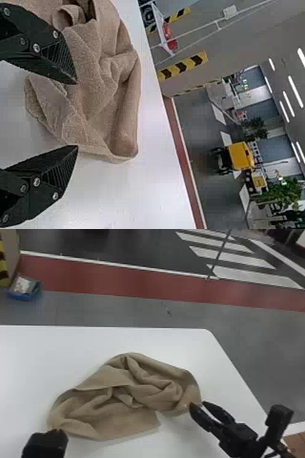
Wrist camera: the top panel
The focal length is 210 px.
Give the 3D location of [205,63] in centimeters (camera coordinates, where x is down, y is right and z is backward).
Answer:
(-57.4, 59.4, -232.4)

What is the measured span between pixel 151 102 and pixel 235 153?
14.300 feet

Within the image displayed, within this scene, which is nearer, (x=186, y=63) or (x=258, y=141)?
(x=186, y=63)

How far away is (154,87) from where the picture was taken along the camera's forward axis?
0.590m

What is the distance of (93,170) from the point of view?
11.81 inches

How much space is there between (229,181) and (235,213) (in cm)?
73.8

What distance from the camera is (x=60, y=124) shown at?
24.9 cm

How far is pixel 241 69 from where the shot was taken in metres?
2.701

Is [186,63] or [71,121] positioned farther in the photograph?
[186,63]

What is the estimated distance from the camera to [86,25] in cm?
30.8

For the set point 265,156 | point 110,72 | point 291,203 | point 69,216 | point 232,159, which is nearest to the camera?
point 69,216

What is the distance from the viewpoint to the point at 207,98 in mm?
6399

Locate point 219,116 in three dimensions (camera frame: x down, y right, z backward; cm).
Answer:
(8.3, 241.0, -743.7)

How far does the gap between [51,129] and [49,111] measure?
0.024 m

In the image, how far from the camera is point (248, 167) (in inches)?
170.83

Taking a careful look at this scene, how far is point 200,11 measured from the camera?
2309 mm

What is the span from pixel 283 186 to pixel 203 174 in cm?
581.8

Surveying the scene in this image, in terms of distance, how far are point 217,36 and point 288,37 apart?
2.479 ft

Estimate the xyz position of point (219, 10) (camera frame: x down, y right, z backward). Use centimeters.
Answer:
(-112.0, 72.0, -220.1)

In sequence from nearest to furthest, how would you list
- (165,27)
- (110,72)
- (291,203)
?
(110,72)
(165,27)
(291,203)

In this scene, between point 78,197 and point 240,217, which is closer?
point 78,197

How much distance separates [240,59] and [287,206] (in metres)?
7.079

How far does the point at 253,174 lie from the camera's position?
7924 mm
